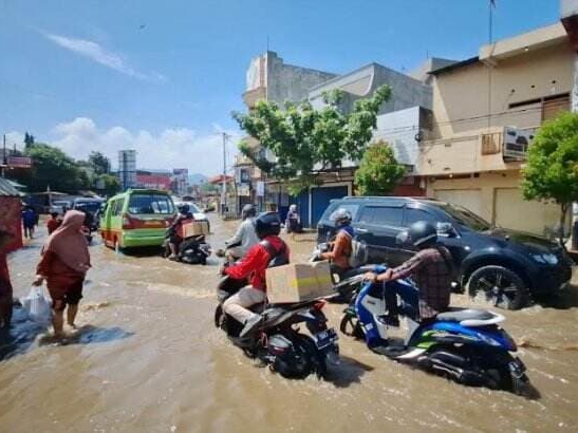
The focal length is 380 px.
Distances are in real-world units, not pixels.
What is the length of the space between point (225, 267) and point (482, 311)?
287 centimetres

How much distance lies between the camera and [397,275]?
3881 mm

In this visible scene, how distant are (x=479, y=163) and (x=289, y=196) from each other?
1480 cm

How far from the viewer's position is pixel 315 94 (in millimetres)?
24719

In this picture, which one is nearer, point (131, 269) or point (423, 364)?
point (423, 364)

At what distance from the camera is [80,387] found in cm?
370

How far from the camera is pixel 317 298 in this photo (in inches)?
143

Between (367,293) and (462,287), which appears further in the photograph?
(462,287)

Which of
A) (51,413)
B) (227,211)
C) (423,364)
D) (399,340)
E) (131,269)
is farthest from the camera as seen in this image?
(227,211)

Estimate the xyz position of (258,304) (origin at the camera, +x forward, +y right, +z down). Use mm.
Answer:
(4136, -331, 953)

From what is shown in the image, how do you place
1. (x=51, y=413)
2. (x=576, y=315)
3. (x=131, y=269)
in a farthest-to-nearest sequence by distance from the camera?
(x=131, y=269), (x=576, y=315), (x=51, y=413)

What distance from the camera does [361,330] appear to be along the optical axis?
486cm

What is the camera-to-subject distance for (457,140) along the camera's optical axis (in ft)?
49.1

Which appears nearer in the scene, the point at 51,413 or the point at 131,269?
the point at 51,413

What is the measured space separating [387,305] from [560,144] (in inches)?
310

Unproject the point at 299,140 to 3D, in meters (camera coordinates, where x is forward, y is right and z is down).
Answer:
(17.33, 0.48, -3.43)

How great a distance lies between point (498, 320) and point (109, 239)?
42.0 ft

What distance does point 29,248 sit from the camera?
15432 mm

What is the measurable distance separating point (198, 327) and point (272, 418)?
102 inches

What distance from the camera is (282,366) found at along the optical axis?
12.2ft

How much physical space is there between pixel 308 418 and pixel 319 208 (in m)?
19.7

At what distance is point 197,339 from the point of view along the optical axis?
4975 mm

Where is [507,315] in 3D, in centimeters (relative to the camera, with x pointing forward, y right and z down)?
(581, 332, 150)
